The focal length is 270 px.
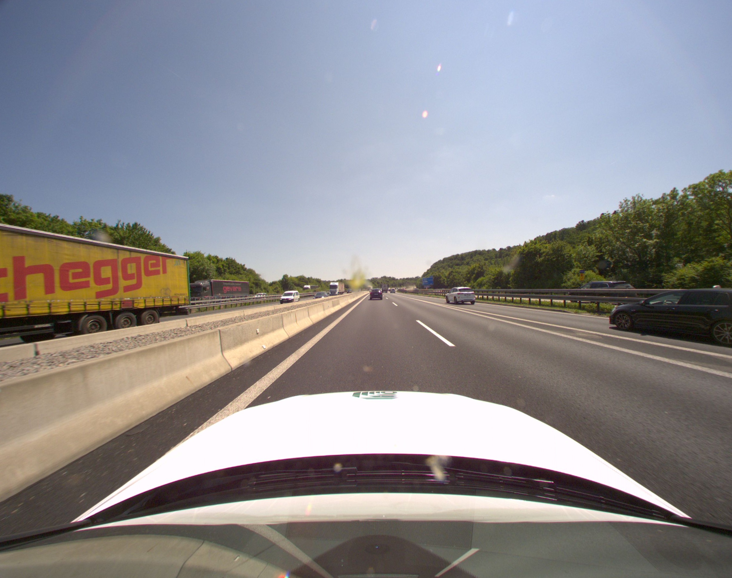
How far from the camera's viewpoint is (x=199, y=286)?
17.7 metres

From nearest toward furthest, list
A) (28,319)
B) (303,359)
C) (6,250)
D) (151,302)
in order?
(303,359) < (6,250) < (28,319) < (151,302)

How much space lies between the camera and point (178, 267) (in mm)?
15970

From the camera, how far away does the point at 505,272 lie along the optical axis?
66013 millimetres

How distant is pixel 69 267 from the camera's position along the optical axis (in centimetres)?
1021

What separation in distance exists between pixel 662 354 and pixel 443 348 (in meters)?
4.66

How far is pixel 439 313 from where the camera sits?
653 inches

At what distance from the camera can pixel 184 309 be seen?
17.8m

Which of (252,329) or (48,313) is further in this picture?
(48,313)

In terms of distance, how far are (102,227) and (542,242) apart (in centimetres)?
7561

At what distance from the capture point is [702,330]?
736cm

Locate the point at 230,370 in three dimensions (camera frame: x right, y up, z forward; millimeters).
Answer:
(-2687, -1563, 5222)

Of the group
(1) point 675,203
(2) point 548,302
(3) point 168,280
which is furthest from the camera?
(1) point 675,203

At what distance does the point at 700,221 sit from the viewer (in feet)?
165

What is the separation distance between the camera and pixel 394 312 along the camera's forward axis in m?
18.0

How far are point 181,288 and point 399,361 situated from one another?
615 inches

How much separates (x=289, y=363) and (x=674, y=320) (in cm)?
1073

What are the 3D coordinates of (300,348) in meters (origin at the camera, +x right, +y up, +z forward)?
(-1.90, -1.60, 7.33)

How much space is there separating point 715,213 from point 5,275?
76606 mm

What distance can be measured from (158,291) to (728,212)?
76118mm

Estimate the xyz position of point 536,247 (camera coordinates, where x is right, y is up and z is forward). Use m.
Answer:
(29.78, 7.18, 49.43)

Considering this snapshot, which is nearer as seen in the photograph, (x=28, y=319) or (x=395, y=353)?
(x=395, y=353)

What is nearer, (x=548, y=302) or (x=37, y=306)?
(x=37, y=306)
